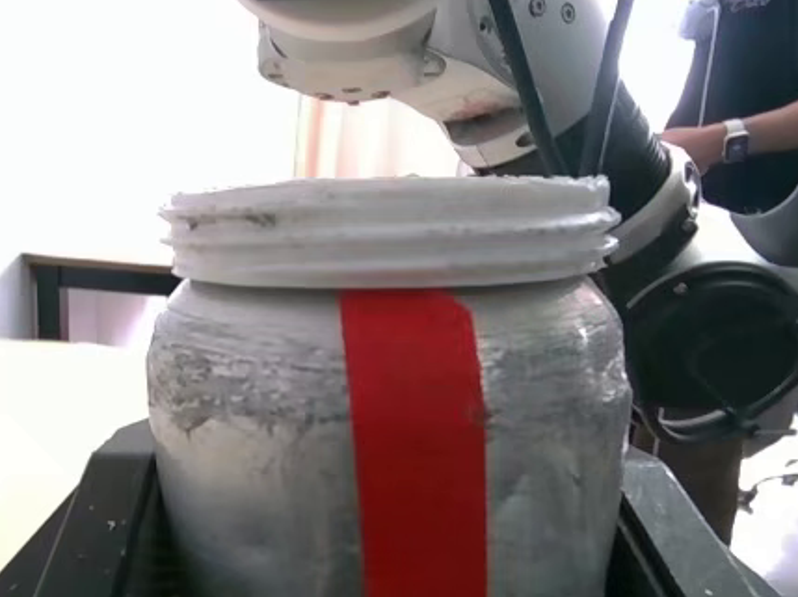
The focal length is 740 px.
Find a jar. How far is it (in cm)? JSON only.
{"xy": [387, 499], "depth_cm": 5.9}
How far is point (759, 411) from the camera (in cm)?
29.1
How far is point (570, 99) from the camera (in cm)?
22.3
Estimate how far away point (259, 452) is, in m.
0.062
